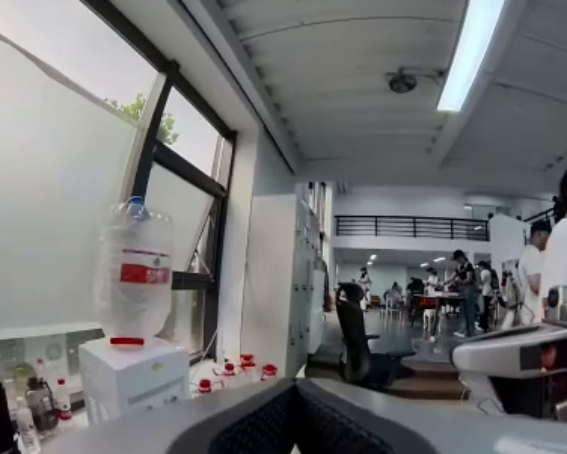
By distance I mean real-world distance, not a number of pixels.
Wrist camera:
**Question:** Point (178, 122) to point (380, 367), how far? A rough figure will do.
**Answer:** approximately 2.4 m

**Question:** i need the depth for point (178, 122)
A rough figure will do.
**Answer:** approximately 1.7 m

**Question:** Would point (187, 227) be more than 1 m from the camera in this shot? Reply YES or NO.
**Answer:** YES

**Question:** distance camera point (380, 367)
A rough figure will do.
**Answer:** approximately 1.4 m

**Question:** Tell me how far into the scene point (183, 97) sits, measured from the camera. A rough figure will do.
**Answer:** approximately 1.7 m

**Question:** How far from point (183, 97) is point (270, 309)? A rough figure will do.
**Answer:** approximately 1.9 m

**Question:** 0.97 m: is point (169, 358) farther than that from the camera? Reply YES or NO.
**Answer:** NO

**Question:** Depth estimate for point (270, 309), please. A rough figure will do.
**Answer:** approximately 1.7 m

